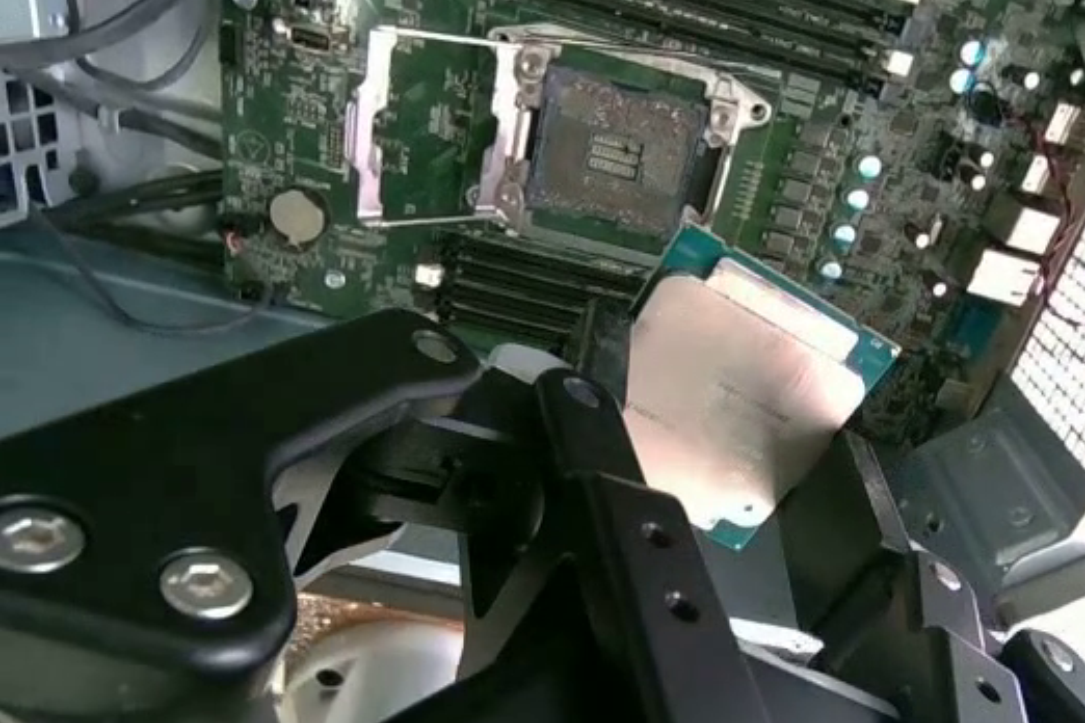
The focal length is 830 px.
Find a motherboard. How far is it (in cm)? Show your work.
Pixel: (481, 148)
Opposite edges: (223, 206), (988, 206)
Size in the image = 988 − 223 = 765 px
Physical size ≈ 29.5 cm
Depth = focal length × physical size ÷ size in the image = 830 × 29.5 ÷ 765 = 32.0 cm
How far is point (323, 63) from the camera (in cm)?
29.1
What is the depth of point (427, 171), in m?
0.310
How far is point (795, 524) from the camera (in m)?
0.150
